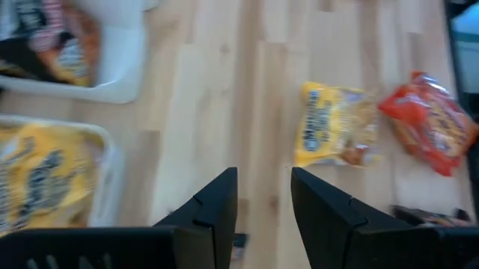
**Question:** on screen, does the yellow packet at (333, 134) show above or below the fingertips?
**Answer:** above

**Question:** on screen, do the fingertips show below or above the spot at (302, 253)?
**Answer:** above

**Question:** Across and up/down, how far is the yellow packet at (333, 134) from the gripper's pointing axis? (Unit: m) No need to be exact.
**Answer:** 0.12 right / 0.06 down

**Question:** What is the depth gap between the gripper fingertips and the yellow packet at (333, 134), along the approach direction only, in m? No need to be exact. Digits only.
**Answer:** 0.23

